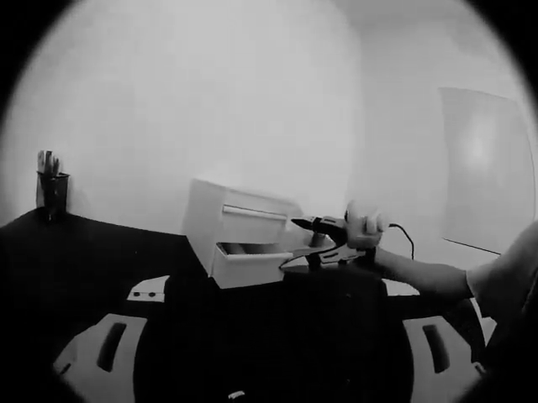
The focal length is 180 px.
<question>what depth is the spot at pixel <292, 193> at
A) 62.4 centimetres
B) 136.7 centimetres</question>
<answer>A) 62.4 centimetres</answer>
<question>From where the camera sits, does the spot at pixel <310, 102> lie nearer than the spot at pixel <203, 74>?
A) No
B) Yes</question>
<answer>A) No</answer>
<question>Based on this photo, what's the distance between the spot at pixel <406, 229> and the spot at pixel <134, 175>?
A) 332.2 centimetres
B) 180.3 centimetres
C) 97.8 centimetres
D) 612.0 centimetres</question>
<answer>C) 97.8 centimetres</answer>
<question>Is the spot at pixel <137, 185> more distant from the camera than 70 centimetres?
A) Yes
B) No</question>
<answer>B) No</answer>
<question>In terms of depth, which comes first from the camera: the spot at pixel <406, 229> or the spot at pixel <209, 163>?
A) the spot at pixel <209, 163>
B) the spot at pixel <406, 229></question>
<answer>A) the spot at pixel <209, 163></answer>
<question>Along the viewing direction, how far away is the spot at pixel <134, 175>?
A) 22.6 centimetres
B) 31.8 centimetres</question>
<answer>B) 31.8 centimetres</answer>
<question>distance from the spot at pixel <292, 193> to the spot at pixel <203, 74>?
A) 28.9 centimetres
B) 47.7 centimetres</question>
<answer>B) 47.7 centimetres</answer>
